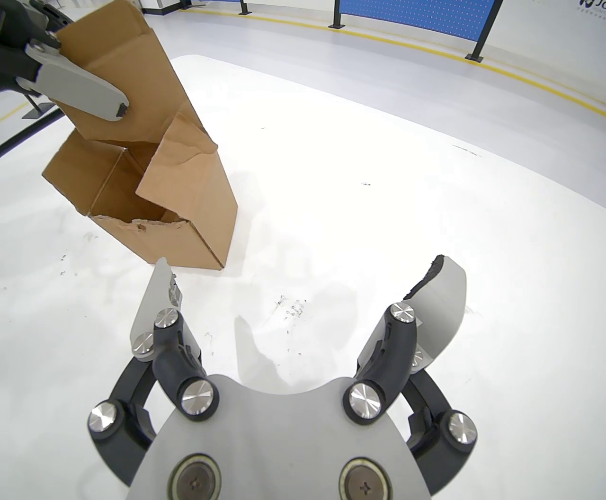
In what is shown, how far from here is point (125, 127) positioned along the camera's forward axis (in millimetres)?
158

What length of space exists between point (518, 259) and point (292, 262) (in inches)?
8.58

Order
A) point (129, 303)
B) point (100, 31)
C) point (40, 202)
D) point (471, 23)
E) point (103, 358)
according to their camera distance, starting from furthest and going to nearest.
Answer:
1. point (471, 23)
2. point (40, 202)
3. point (129, 303)
4. point (103, 358)
5. point (100, 31)

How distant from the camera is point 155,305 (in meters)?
0.095

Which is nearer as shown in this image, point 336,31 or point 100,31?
point 100,31

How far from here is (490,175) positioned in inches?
9.83

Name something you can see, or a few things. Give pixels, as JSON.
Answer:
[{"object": "carton", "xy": [141, 190]}]

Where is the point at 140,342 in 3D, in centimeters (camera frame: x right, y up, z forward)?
(-5.3, -3.5, 8.2)

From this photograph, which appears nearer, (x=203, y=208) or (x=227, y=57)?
(x=203, y=208)

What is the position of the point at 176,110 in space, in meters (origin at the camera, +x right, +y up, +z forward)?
(-0.077, 0.095, 0.157)

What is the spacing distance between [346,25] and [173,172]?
119.33 inches

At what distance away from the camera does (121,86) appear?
0.453 ft

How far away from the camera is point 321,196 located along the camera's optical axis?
10.06 inches

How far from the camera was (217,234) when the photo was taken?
20.3 cm

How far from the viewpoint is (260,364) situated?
17.7cm

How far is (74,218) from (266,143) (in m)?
0.258

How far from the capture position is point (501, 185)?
9.48 inches

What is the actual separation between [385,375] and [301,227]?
184 millimetres
